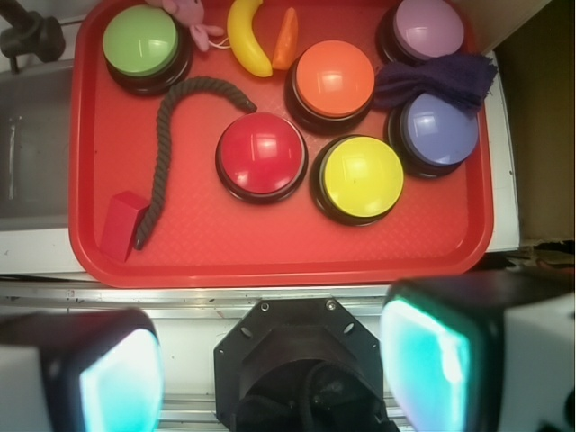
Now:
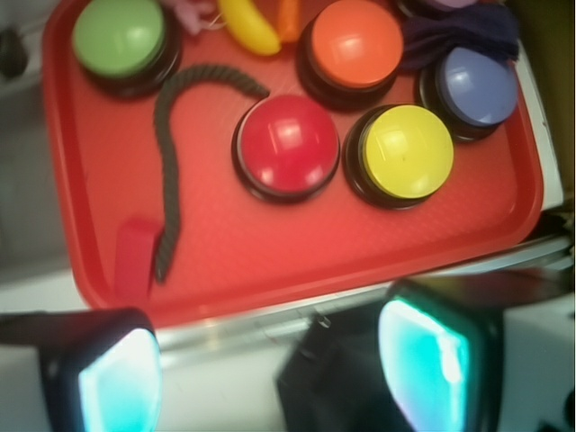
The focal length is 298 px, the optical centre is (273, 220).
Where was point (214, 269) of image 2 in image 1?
[185, 248]
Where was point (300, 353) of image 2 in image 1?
[240, 330]
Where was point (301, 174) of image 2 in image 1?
[270, 181]
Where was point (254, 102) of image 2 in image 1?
[242, 114]
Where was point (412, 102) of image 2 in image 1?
[379, 135]
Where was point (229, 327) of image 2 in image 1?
[188, 299]
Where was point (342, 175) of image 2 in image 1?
[307, 188]
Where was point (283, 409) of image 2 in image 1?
[219, 378]
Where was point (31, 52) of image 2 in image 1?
[67, 43]
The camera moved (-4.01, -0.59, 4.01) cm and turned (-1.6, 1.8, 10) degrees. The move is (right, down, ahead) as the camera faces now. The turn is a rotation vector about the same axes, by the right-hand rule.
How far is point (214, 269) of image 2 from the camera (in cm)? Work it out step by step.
Same point in image 1: (185, 248)
Lens distortion: small
Corrected for the turn = (185, 248) rotated by (1.6, -1.8, -10) degrees = (181, 256)
Parallax in x = 181 - 214 = -33 px
Pixels from centre = 181 - 273 = -92 px
Depth = (focal length * move right - pixels from centre * move ahead) / parallax = (298 * (-4.01) - (-92) * 4.01) / (-33) = (-1194.98 - (-368.92)) / (-33) = -826.06 / (-33) = 25.0 cm
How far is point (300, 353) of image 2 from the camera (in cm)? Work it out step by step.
Same point in image 1: (240, 330)
Lens distortion: small
Corrected for the turn = (240, 330) rotated by (1.6, -1.8, -10) degrees = (250, 326)
Parallax in x = 250 - 300 = -50 px
Pixels from centre = 250 - 273 = -23 px
Depth = (focal length * move right - pixels from centre * move ahead) / parallax = (298 * (-4.01) - (-23) * 4.01) / (-50) = (-1194.98 - (-92.23)) / (-50) = -1102.75 / (-50) = 22.1 cm
